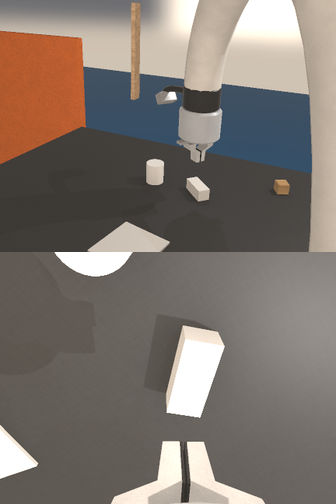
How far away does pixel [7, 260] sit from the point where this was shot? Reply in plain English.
That's 0.165 m.
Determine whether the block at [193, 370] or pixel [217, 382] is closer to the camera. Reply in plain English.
Closer: the block at [193, 370]
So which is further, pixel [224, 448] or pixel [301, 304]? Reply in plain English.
It's pixel [224, 448].
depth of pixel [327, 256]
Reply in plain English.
Roughly 0.168 m from the viewpoint.
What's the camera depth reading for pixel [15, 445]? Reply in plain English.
Pixel [15, 445] sits about 0.242 m away.
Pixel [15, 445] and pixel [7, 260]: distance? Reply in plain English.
Around 0.159 m, point to point.
